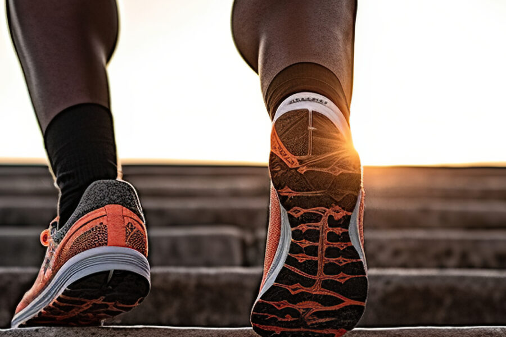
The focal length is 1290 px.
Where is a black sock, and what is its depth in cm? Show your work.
Location: (81, 151)
Edges: (63, 224), (89, 103)
Apparent size = sqrt((89 - 63)^2 + (224 - 103)^2) = 124 px
Real size: about 16.0 cm
Depth = focal length * real size / apparent size = 1290 * 16.0 / 124 = 166.5 cm
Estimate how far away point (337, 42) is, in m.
1.473
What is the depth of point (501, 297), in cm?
193.4
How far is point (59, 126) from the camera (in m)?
1.671
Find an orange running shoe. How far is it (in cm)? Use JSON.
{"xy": [311, 228], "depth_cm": 138.3}
